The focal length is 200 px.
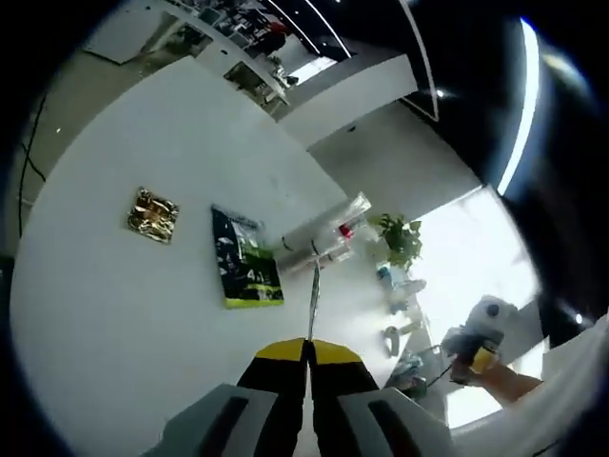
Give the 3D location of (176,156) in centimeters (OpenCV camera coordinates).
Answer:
(-20.5, -14.0, 23.3)

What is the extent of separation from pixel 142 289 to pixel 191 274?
0.213 feet

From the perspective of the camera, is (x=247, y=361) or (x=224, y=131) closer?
(x=247, y=361)

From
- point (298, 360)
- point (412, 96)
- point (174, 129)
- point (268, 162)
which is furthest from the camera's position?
point (412, 96)

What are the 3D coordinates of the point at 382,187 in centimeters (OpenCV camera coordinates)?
(102.0, -87.4, 267.4)

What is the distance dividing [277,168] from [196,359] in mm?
532

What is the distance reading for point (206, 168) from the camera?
288 mm

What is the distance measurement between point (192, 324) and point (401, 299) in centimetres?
109.3

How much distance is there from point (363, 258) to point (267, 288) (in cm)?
76.3

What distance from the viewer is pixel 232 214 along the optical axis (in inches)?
11.70

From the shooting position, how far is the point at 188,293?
0.180 metres

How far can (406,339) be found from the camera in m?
1.147

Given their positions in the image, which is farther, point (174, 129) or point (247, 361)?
point (174, 129)

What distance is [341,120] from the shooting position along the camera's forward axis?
7.908 ft

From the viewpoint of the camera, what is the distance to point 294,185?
1.993ft

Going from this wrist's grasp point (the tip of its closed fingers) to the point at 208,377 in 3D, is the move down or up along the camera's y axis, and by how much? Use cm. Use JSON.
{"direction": "down", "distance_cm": 7.7}

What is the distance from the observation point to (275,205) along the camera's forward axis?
440 mm

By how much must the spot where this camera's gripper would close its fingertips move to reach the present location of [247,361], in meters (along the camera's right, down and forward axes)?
(-0.071, 0.081, 0.076)

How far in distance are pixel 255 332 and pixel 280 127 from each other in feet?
3.050

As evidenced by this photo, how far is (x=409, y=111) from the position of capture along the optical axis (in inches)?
103.90

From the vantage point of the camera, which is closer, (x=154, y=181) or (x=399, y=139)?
(x=154, y=181)

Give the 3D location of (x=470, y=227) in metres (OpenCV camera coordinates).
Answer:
(2.077, -0.273, 2.005)

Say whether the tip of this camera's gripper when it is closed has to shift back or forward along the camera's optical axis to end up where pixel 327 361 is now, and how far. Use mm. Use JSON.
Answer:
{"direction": "back", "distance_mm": 41}

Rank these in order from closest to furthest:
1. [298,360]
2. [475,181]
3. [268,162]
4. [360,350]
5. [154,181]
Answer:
[298,360], [154,181], [360,350], [268,162], [475,181]

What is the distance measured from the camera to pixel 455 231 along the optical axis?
6.905 ft

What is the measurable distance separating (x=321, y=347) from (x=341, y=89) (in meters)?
2.825

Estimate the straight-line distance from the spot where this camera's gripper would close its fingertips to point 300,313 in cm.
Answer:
21.7
